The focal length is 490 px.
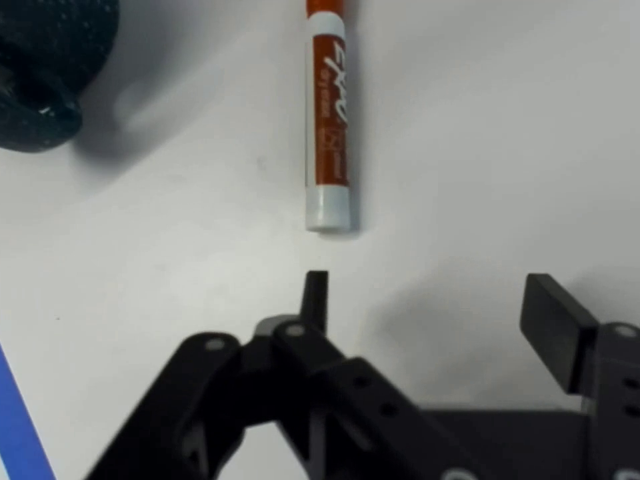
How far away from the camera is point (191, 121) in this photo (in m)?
0.235

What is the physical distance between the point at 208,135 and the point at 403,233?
103 millimetres

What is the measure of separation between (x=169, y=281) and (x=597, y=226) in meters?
0.182

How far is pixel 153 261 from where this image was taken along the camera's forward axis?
9.12 inches

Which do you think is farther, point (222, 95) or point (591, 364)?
point (222, 95)

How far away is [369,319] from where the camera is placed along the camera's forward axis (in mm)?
202

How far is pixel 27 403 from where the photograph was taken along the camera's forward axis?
242mm

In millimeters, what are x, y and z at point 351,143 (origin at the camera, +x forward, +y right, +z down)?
(212, 14, -42)

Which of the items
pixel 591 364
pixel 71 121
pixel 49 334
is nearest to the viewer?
pixel 591 364

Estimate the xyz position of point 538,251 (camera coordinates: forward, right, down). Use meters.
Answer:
(0.187, 0.084, 0.005)

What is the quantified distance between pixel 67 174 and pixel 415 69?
177mm

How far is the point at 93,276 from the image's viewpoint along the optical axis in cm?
23.9

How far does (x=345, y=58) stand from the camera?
0.684 ft

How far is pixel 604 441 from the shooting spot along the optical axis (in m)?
0.075

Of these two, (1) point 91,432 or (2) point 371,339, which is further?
(1) point 91,432

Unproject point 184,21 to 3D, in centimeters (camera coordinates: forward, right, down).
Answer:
(24.2, -6.6, -10.7)

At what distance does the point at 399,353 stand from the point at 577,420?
0.354 feet

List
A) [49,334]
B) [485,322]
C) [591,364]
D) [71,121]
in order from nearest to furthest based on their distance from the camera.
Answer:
[591,364], [485,322], [71,121], [49,334]

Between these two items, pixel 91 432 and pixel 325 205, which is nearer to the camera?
pixel 325 205

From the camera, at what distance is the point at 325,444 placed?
102 millimetres

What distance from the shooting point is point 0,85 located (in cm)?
19.3

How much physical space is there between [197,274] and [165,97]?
0.291ft

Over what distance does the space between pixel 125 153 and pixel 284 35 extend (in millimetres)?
96
